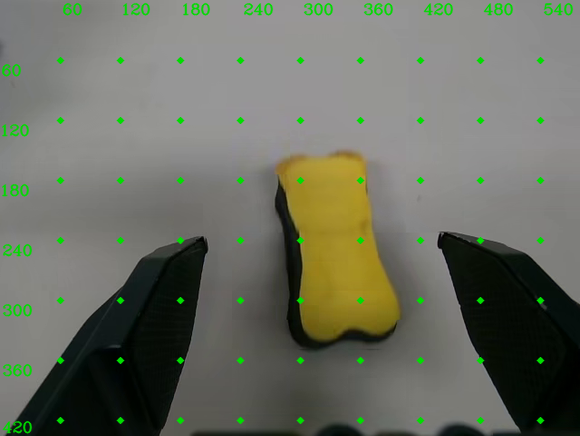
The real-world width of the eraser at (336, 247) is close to 4 cm.
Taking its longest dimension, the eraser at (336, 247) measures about 8 cm.
